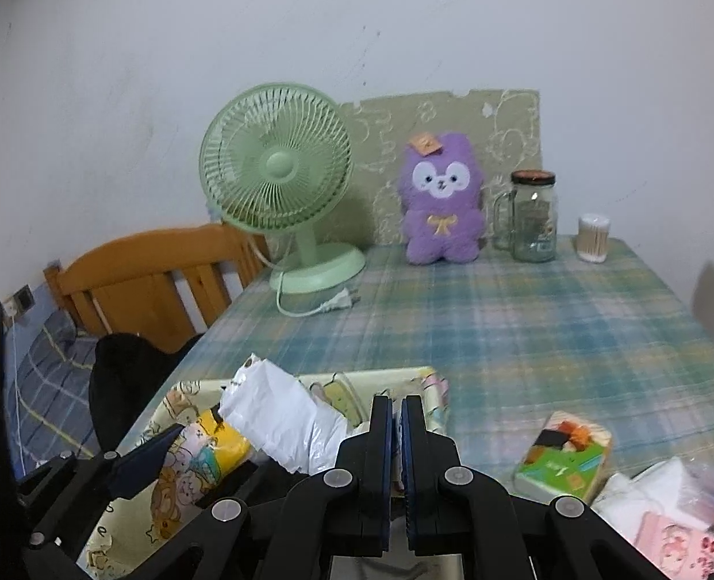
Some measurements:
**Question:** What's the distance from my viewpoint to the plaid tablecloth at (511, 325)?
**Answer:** Around 38.3 centimeters.

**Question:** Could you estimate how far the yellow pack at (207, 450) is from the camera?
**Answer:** Close to 13.7 centimeters.

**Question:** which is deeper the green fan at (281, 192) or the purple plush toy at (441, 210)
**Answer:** The purple plush toy lies farther out.

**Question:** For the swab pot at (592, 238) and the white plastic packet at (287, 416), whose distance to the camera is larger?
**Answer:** The farther one is the swab pot.

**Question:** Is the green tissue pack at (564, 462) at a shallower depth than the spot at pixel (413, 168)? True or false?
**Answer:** true

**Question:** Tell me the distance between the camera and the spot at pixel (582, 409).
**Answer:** I'd estimate 25.1 centimeters.

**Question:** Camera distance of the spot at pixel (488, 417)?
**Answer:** It's 27.5 centimeters away.

